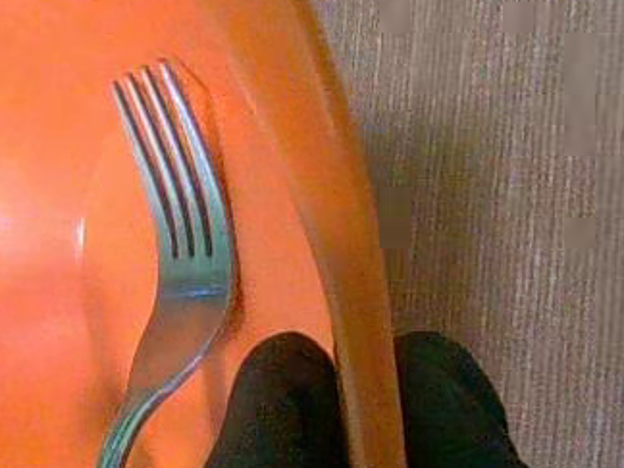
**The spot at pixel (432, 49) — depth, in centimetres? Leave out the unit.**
15.1

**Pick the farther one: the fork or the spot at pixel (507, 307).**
fork

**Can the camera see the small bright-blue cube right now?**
nope

